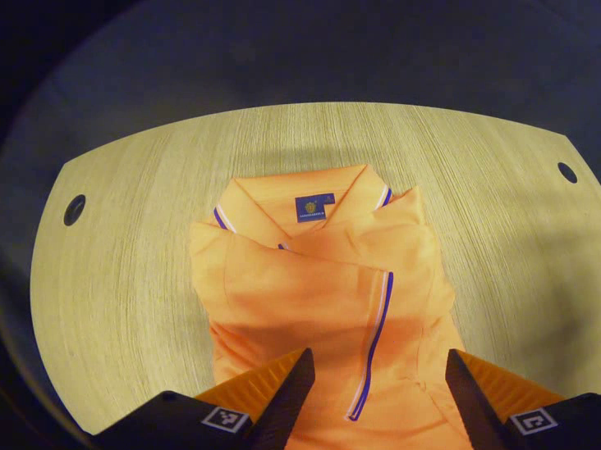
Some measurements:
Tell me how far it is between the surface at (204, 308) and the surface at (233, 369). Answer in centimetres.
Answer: 7.0
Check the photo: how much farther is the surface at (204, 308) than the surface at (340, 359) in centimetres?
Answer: 4.2
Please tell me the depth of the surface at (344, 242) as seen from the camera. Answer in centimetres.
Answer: 24.1
